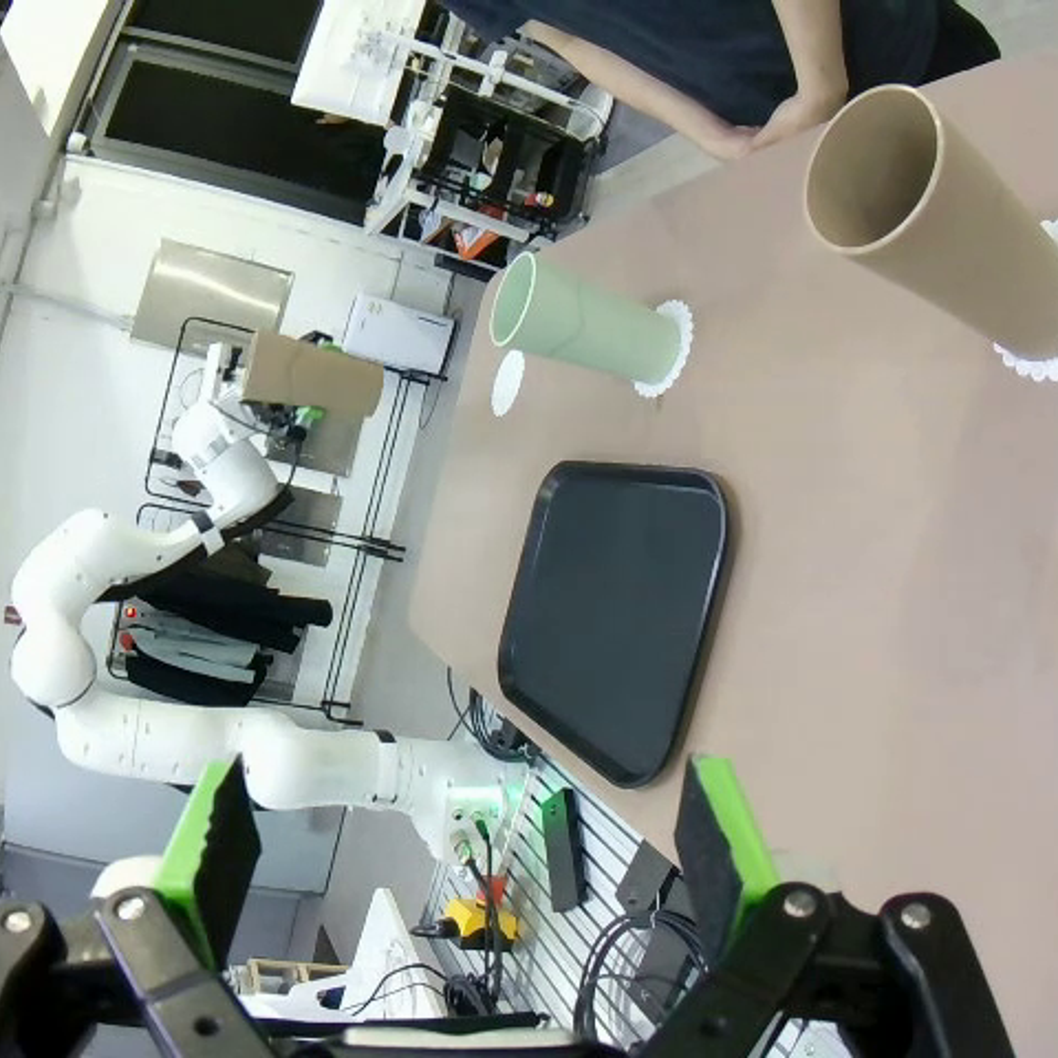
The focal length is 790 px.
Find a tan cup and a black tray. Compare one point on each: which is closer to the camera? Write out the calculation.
Tan cup: pixel (935, 192), depth ≈ 24.0 cm
Black tray: pixel (602, 649), depth ≈ 70.3 cm
Comparison: 24.0 < 70.3
Answer: tan cup
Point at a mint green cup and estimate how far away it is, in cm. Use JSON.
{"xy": [554, 314], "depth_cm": 64.2}
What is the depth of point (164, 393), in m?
4.338
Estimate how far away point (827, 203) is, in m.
0.314
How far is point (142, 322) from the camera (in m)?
4.255
